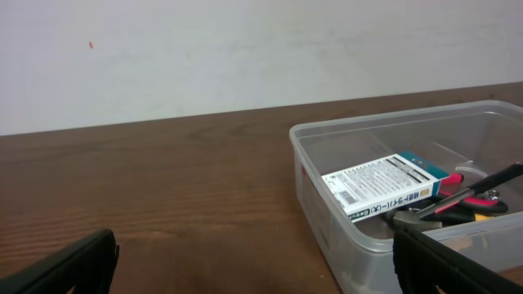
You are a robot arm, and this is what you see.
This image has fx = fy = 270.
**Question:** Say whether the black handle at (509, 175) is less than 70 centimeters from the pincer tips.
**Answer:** yes

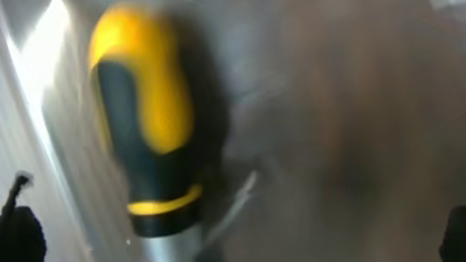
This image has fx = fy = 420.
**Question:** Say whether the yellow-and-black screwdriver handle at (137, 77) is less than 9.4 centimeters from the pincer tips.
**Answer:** yes

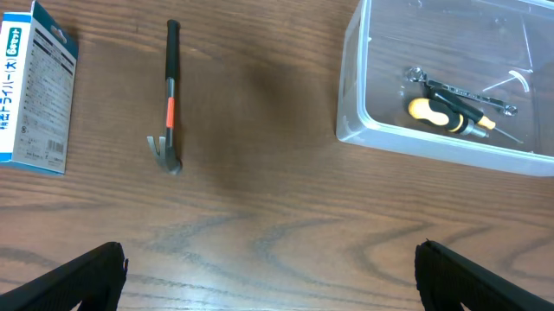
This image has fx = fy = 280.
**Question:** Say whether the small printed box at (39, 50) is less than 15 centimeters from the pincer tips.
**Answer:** no

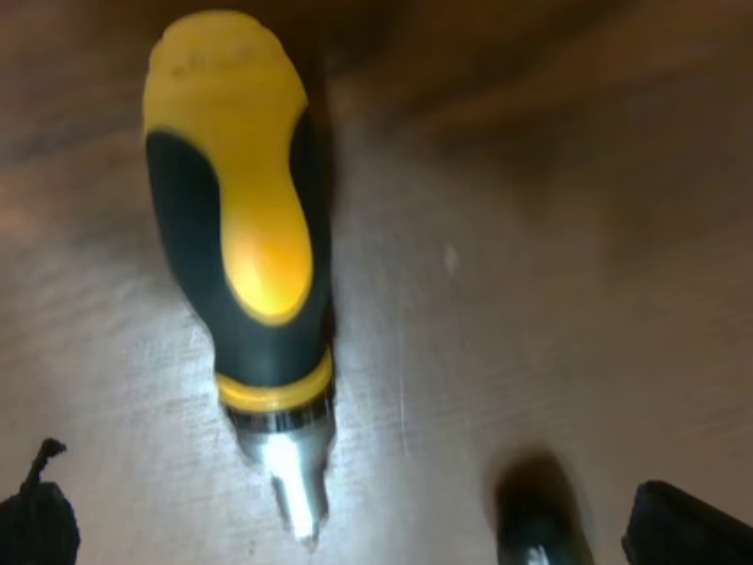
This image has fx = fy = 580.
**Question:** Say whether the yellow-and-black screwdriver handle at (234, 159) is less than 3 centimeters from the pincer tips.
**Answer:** no

